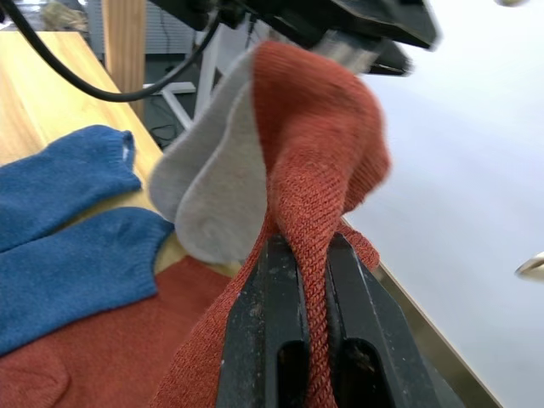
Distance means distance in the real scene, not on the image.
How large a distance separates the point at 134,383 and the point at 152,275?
0.074m

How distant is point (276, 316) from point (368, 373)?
0.019 meters

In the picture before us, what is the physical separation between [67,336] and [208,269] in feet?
0.343

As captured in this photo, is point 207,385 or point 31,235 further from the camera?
point 31,235

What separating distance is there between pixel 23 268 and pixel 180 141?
0.144m

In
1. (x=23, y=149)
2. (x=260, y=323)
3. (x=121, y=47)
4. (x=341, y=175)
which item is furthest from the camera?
(x=121, y=47)

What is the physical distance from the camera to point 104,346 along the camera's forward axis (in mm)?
214

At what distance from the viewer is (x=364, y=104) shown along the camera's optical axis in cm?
9.2

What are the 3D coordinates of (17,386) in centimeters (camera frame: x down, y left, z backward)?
(10.2, 14.2, -18.2)

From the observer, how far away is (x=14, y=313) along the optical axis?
0.205 m

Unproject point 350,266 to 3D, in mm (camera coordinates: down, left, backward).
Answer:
(13, -16, -69)

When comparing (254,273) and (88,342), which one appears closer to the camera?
(254,273)

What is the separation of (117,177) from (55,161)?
0.056 meters

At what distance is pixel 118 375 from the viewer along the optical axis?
0.207m

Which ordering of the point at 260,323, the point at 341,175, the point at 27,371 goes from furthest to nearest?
the point at 27,371, the point at 341,175, the point at 260,323

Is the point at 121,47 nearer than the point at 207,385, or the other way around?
the point at 207,385

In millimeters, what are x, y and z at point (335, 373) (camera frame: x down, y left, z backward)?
(31, -12, -61)

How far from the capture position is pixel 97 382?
0.200 metres

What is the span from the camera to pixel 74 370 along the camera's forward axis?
0.651 ft

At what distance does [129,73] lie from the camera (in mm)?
426

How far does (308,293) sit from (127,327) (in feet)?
0.668

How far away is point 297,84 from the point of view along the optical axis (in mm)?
96

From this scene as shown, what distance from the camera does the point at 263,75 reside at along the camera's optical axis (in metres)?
0.100
